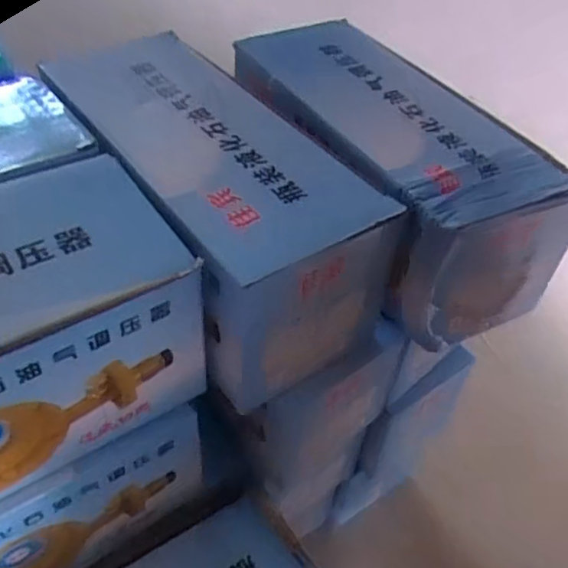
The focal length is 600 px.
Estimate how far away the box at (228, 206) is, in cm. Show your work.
Opposite edges: (159, 34), (341, 356)
Real size ~ 17.1 cm
Size in the image = sqrt((341 - 159)**2 + (356 - 34)**2) = 370 px
Distance = focal length * real size / size in the image = 600 * 17.1 / 370 = 27.7 cm
